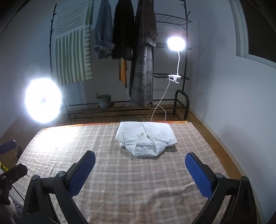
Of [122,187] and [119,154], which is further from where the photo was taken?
[119,154]

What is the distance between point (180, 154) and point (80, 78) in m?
1.037

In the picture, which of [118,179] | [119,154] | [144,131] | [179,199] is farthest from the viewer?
[144,131]

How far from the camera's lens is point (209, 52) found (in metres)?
0.970

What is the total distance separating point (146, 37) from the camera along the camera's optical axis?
61.7cm

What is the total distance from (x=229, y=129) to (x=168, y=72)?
1073 millimetres

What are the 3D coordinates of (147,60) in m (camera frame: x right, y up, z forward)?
(0.068, 0.384, 0.743)

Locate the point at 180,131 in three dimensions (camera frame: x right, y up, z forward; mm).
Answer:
(254, -116, 610)

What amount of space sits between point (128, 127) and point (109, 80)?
39.54 inches

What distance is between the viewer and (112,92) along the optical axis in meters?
1.476

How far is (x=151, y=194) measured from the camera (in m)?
0.290

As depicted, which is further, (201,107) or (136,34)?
(201,107)

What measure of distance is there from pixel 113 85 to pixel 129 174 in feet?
4.164

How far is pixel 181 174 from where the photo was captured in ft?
1.159

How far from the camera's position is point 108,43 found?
24.93 inches

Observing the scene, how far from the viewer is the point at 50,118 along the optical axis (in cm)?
61.1

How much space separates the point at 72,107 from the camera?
1.142m
